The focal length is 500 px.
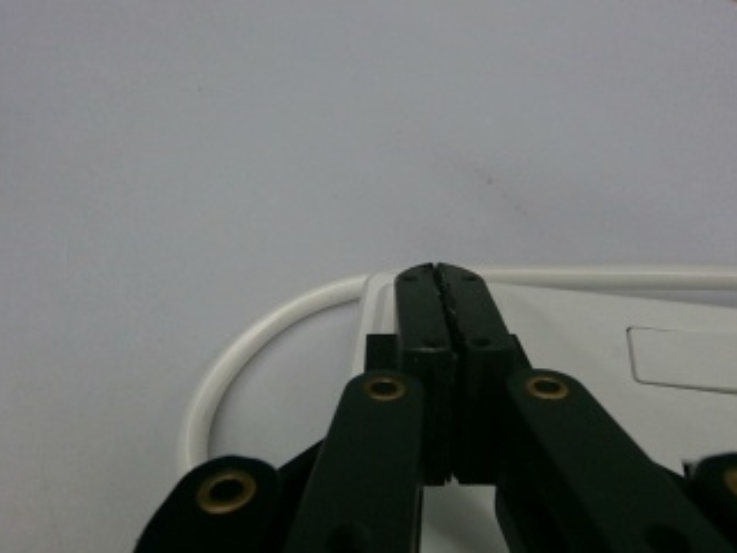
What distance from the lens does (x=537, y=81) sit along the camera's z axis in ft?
0.679

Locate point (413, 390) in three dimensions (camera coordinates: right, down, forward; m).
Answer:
(0.006, 0.016, 0.070)

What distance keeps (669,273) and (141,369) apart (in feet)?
0.478

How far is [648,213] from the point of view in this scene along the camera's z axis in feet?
0.537

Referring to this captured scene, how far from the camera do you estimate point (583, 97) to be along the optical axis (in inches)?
7.86

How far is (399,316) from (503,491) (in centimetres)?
3.1

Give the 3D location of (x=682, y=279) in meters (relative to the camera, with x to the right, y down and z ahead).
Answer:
(0.083, 0.001, 0.128)

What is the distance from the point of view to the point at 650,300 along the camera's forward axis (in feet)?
0.379

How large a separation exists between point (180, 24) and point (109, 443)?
0.203 metres

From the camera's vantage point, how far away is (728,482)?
2.13 inches

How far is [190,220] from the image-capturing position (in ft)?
0.565

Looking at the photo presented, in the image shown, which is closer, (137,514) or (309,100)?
(137,514)

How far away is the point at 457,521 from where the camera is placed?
95 mm

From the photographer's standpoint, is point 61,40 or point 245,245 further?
point 61,40

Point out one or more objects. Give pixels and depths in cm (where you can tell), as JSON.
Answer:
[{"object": "cable", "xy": [252, 335]}, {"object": "power strip", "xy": [712, 335], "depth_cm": 10.9}]

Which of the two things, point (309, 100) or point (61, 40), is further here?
point (61, 40)

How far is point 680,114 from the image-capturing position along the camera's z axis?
19.1 cm

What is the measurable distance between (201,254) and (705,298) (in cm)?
15.3
